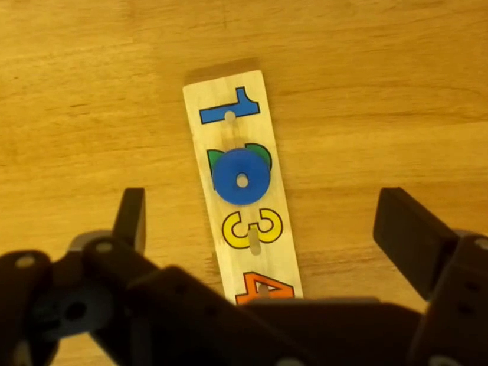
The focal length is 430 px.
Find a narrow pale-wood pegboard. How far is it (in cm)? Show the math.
Position in the image: (215, 136)
Edges: (205, 197), (282, 182)
Size in pixels = √((282 − 205)² + (197 − 182)²) = 78 px
True size ≈ 5.4 cm
Depth = focal length × true size ÷ size in pixels = 430 × 5.4 ÷ 78 = 29.8 cm
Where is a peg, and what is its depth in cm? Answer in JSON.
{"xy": [242, 180], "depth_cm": 28.7}
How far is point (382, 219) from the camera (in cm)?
15.7
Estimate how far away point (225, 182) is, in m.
0.29
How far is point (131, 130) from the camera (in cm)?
30.5
